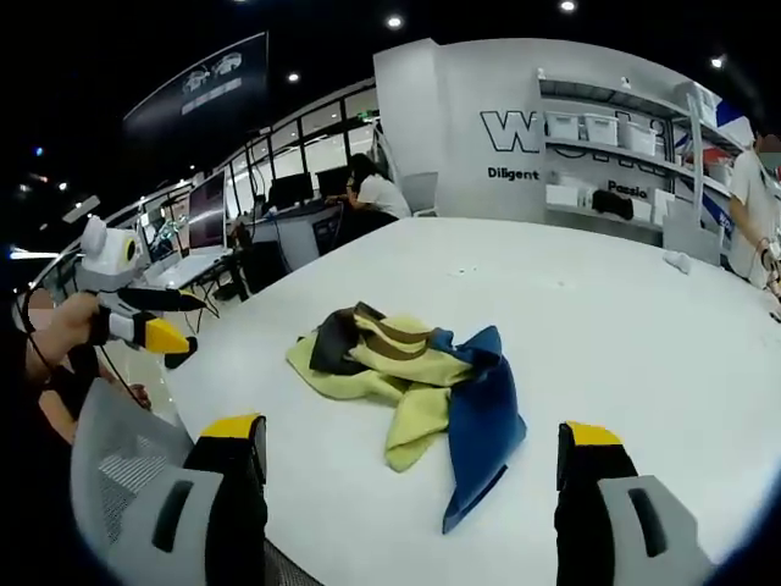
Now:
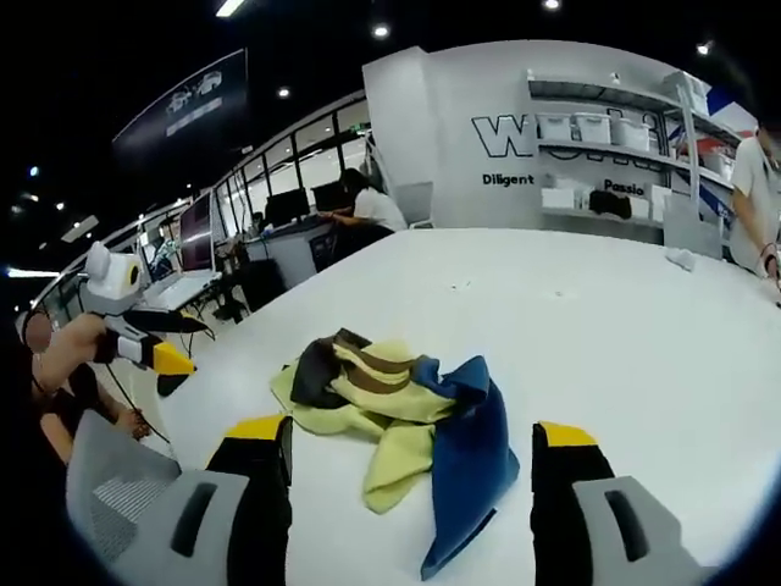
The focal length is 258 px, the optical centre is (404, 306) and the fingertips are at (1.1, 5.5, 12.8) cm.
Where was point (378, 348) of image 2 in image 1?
[394, 321]
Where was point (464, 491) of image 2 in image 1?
[478, 449]
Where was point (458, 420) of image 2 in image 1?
[472, 384]
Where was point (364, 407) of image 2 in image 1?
[384, 371]
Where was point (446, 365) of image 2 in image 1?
[458, 337]
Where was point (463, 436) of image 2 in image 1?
[476, 399]
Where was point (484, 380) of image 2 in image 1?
[497, 347]
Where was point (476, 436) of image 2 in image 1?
[488, 399]
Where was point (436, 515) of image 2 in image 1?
[454, 472]
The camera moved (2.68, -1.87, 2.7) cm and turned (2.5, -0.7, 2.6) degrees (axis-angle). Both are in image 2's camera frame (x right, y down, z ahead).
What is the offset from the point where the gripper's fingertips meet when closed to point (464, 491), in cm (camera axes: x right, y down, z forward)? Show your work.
In image 1: (478, 449)
Lens distortion: too large to triangulate
Estimated depth ≈ 16.4 cm
Right of the camera ≈ 4.8 cm
Down from the camera ≈ 14.9 cm
From the fingertips = (right, down, depth) - fingertips = (4.8, 14.9, 16.4) - (1.1, 5.5, 12.8) = (3.7, 9.4, 3.6) cm
Between the fingers? no
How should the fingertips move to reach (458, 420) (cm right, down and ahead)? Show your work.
In image 1: (472, 384)
Lens distortion: too large to triangulate
Estimated depth ≈ 22.1 cm
Right of the camera ≈ 5.0 cm
Down from the camera ≈ 10.7 cm
From the fingertips = (right, down, depth) - fingertips = (5.0, 10.7, 22.1) - (1.1, 5.5, 12.8) = (3.9, 5.2, 9.3) cm
Between the fingers? no
